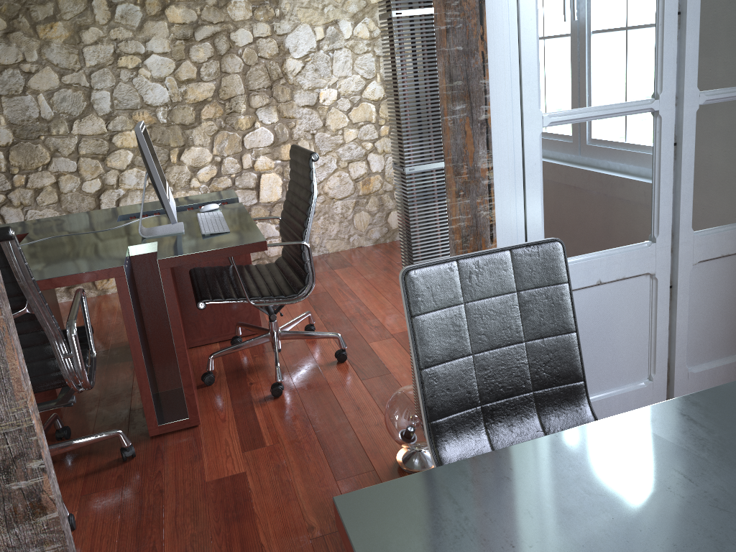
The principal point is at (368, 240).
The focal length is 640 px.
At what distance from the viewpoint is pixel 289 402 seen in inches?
108

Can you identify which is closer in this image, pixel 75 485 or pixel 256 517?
pixel 256 517

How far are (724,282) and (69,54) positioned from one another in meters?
3.86

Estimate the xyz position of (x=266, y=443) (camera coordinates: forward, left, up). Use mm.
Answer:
(2461, 393, -786)

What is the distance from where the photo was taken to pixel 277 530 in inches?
78.3

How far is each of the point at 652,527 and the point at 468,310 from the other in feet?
2.06

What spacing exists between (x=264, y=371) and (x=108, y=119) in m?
2.18

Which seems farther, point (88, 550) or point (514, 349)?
point (88, 550)

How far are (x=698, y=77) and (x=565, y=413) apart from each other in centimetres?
114

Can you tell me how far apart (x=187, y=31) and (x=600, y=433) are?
151 inches

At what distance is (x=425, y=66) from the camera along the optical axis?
1665 millimetres

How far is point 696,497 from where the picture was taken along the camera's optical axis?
102cm

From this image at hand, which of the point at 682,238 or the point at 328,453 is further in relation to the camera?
the point at 328,453

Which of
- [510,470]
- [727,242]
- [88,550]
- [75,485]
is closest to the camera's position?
[510,470]

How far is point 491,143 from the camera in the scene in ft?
5.83

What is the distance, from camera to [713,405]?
1257 mm

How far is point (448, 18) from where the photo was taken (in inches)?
65.2

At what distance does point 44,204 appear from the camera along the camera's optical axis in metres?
4.19

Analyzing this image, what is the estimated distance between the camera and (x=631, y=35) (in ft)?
6.08

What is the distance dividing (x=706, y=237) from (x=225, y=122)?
10.6 ft

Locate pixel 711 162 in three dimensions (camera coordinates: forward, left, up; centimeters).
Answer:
(205, -110, 25)

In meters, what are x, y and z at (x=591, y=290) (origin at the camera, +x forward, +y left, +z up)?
(2.03, -0.71, -0.16)

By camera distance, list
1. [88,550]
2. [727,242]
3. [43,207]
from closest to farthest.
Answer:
1. [88,550]
2. [727,242]
3. [43,207]
